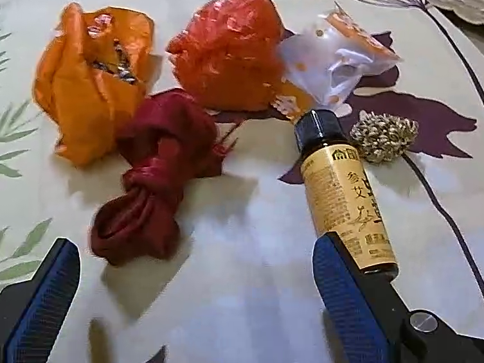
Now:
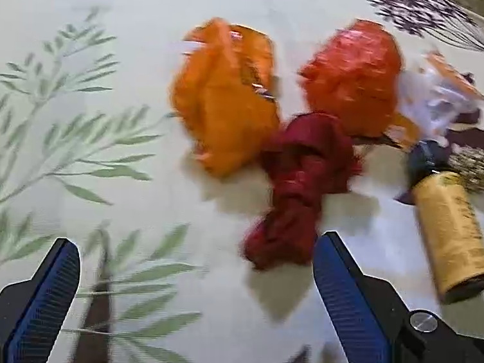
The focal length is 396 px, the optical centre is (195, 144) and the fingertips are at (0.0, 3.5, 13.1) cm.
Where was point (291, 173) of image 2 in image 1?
[147, 160]
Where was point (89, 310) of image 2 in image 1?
out of view
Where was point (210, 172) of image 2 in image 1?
[74, 164]
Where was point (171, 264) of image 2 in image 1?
[31, 261]
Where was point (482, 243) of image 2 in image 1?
[380, 227]
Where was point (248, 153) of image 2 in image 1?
[105, 141]
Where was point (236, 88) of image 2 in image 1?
[81, 75]
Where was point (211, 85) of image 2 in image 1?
[60, 75]
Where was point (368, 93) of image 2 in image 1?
[237, 63]
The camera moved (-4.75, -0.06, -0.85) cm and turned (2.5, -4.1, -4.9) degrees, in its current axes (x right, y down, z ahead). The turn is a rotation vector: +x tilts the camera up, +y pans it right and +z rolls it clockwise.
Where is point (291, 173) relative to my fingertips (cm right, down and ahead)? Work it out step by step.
Match in image 1: (147, 160)
Lens distortion: small
With the camera's turn undone = (147, 160) rotated by (-2.5, 4.1, 4.9) degrees = (174, 174)
Disparity in x = 174 - 291 = -117 px
Pixels from centre = 174 - 195 = -21 px
Depth = (focal length × move right - pixels from centre × move ahead) / disparity = (396 × (-4.75) - (-21) × (-0.85)) / (-117) = (-1881 - 17.85) / (-117) = -1898.85 / (-117) = 16.2 cm
Right of the camera = (x - centre x) × depth / focal length = (291 - 195) × 16.2 / 396 = 3.9 cm
Down from the camera = (y - centre y) × depth / focal length = (173 - 144) × 16.2 / 396 = 1.2 cm
From the fingertips = (right, down, depth) - fingertips = (3.9, 1.2, 16.2) - (0.0, 3.5, 13.1) = (3.9, -2.3, 3.1) cm
If I closed now, would that point be between the fingertips? no
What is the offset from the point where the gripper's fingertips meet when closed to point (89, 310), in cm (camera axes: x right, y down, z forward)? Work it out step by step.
Match in image 1: out of view, so can't triangulate
Depth by eye ≈ 13.7 cm
Right of the camera ≈ -4.0 cm
Down from the camera ≈ 6.3 cm
From the fingertips = (right, down, depth) - fingertips = (-4.0, 6.3, 13.7) - (0.0, 3.5, 13.1) = (-4.0, 2.8, 0.6) cm
If I closed now, would that point be between the fingertips? no
